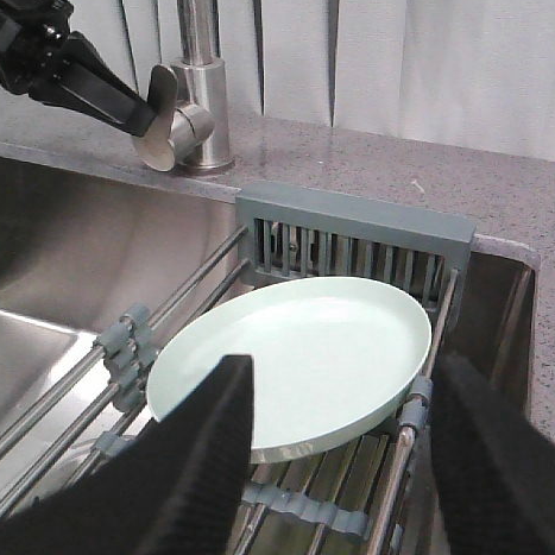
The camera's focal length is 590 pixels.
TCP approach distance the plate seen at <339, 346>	10 inches.
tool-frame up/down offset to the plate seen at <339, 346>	Down by 5 inches.
